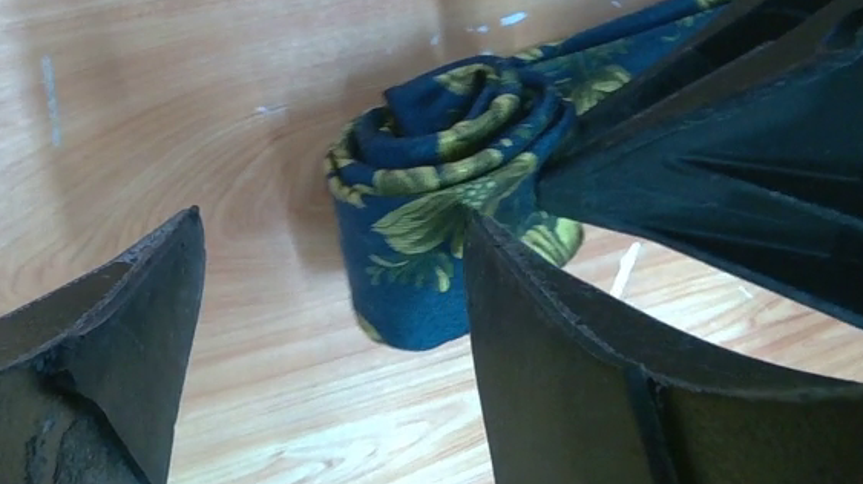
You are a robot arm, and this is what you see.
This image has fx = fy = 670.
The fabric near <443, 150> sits 33 mm from the gripper's fingertips.
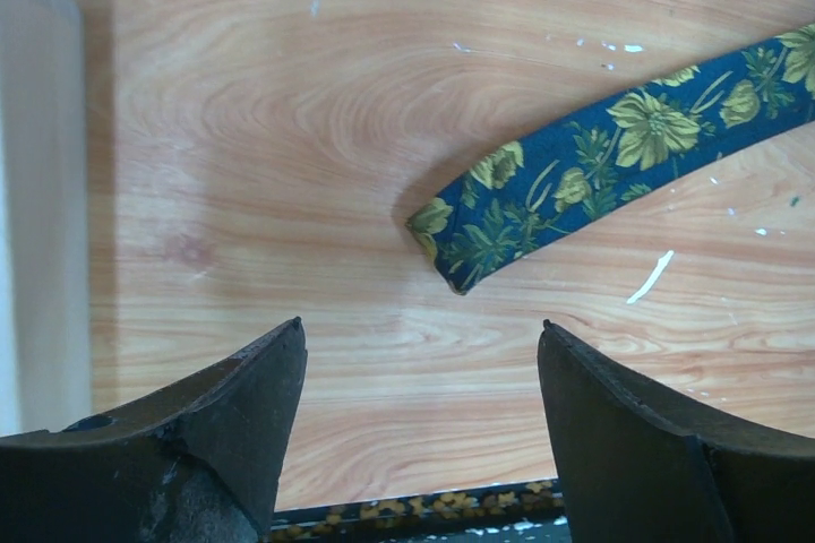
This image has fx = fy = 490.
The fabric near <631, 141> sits 125 mm from the gripper's fingertips.
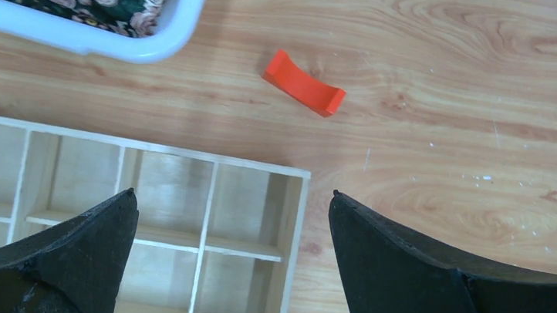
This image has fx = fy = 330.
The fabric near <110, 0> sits 235 mm from the gripper's fingertips.
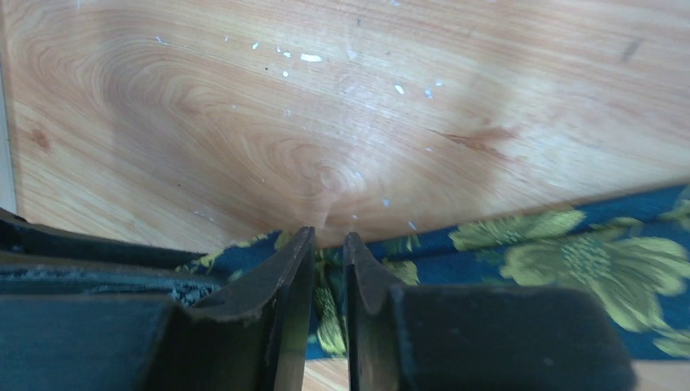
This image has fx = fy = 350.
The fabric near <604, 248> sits 101 mm from the gripper's fingertips.
